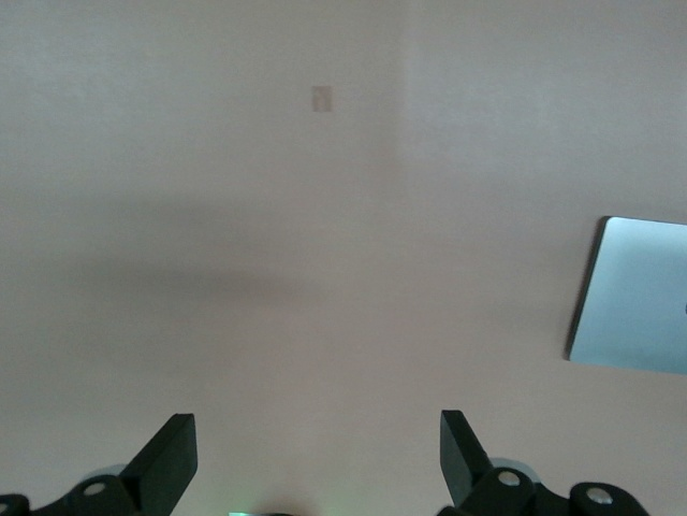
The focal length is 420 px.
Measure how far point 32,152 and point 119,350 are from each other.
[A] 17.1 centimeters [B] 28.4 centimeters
[B]
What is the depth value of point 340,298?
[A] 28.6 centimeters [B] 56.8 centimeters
[B]
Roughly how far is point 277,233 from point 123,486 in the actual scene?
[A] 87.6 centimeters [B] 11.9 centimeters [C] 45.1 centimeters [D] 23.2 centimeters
[C]
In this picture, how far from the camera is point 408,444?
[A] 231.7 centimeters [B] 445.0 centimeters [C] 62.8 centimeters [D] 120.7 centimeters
[C]
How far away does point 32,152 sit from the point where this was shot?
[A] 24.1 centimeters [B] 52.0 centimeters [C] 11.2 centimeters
[B]
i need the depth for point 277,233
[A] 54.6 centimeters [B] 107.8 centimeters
[A]
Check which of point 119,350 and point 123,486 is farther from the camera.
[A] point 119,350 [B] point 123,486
[A]
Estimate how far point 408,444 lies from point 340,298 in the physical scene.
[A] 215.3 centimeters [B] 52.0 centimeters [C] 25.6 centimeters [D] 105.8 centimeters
[C]
